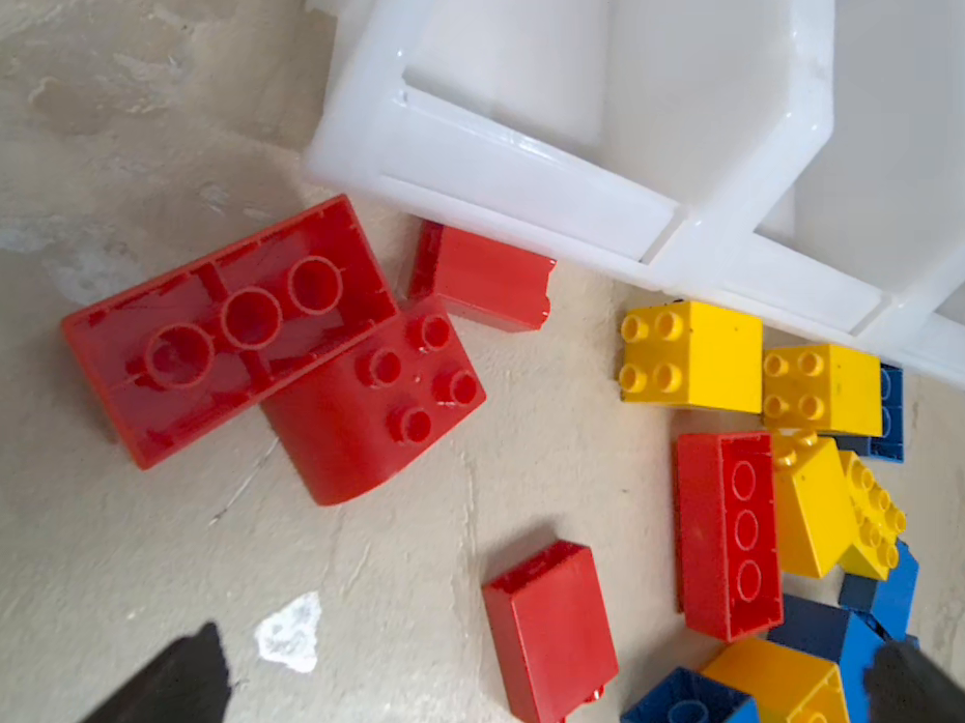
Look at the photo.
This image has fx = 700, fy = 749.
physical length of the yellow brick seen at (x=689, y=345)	5 cm
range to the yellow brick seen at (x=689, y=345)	22 cm
